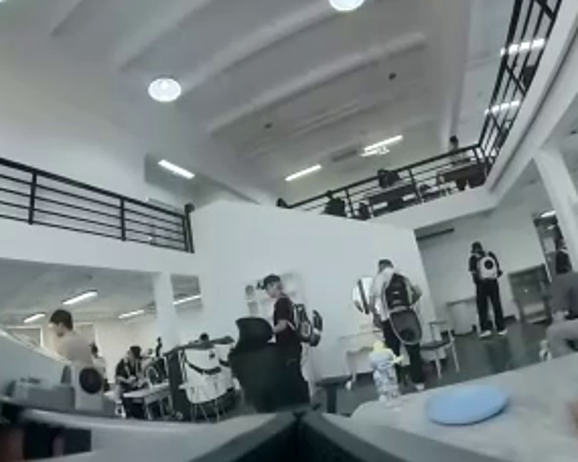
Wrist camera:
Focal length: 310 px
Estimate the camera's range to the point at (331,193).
Approximately 6.91 m
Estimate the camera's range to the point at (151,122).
Approximately 6.00 m
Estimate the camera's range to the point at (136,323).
Approximately 7.49 m
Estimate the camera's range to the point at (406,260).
Approximately 4.38 m
